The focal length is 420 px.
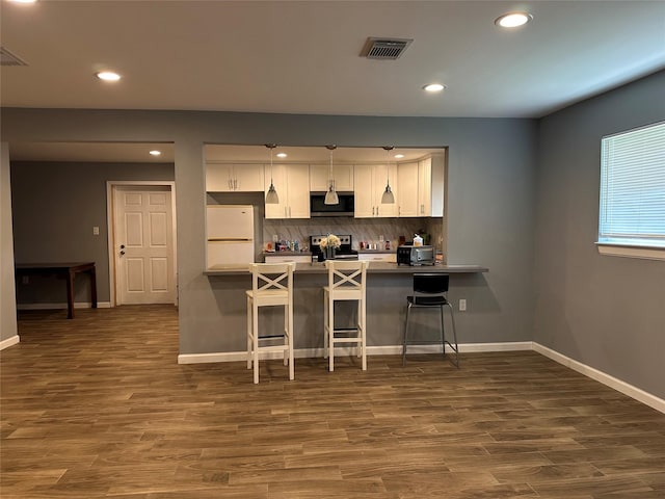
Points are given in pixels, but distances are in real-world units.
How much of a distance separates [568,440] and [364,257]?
14.5ft

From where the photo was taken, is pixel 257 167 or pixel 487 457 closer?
pixel 487 457

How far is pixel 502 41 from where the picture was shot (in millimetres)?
2430

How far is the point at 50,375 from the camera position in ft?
12.5

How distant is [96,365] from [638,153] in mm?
5059

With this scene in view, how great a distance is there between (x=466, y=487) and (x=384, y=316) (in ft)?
7.42

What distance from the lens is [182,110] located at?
395 cm

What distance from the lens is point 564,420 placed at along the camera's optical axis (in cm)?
289

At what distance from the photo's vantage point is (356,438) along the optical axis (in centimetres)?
266

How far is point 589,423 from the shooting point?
9.34ft

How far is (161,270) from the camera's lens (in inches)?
286

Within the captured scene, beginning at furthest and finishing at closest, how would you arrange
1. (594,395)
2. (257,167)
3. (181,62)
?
(257,167) > (594,395) > (181,62)

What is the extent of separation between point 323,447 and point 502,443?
1.10m

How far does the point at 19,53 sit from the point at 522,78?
3.34 meters

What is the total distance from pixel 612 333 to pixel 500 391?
1045mm

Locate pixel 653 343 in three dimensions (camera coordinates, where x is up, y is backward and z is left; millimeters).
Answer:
(-685, -3070, -2333)

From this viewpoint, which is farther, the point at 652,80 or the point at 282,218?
the point at 282,218

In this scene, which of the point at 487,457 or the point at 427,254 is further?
the point at 427,254

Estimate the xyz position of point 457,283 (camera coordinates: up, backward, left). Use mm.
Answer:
(-351, -4387, -1302)

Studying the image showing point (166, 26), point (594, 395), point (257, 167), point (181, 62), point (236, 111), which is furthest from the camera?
point (257, 167)

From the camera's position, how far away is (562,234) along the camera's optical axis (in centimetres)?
402

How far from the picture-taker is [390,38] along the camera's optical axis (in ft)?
7.82

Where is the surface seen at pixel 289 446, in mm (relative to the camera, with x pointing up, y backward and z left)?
(-1198, -2566, 262)
